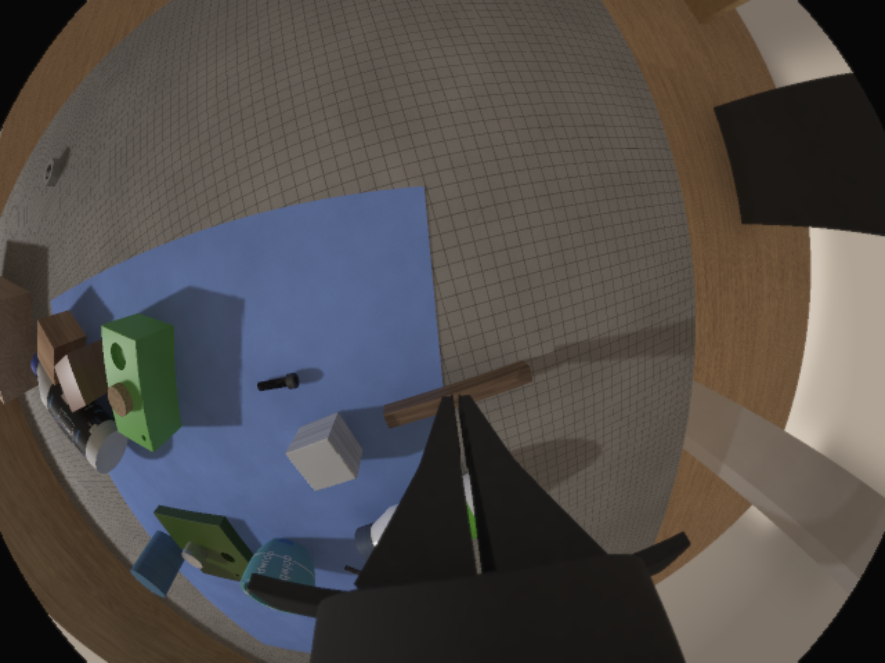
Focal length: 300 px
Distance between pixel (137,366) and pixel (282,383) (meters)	0.098 m
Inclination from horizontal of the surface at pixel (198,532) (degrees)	0 degrees
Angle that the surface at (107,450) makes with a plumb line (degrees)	0 degrees
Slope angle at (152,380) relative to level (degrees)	90 degrees
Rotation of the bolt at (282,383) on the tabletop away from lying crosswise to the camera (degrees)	10 degrees
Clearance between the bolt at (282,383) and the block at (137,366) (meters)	0.075 m
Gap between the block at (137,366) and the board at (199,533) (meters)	0.096 m
